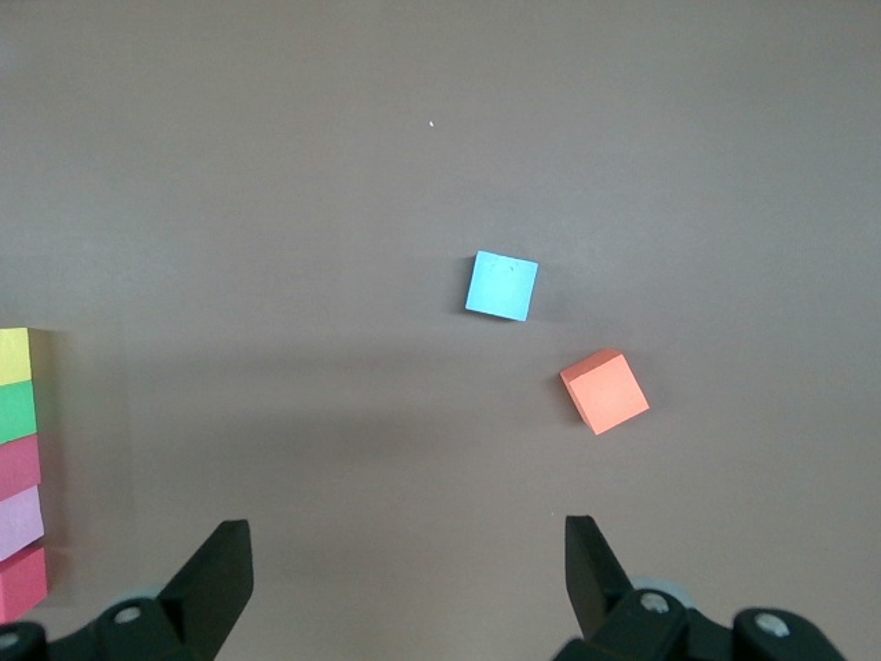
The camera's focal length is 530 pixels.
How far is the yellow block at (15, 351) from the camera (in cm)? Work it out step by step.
Real size ≈ 6.0 cm
Edge pixels: (15, 328), (15, 382)
Apparent size = 382 - 328 = 54 px
Depth = focal length × real size / apparent size = 530 × 6.0 / 54 = 58.9 cm
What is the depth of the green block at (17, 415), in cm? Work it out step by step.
Real size ≈ 6.1 cm
Edge pixels: (17, 383), (17, 438)
Apparent size = 438 - 383 = 55 px
Depth = focal length × real size / apparent size = 530 × 6.1 / 55 = 58.8 cm
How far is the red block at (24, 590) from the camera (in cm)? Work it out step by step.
Real size ≈ 6.9 cm
Edge pixels: (24, 550), (24, 613)
Apparent size = 613 - 550 = 63 px
Depth = focal length × real size / apparent size = 530 × 6.9 / 63 = 58.0 cm
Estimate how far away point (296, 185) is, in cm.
58.2
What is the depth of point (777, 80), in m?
0.562
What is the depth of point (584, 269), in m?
0.583
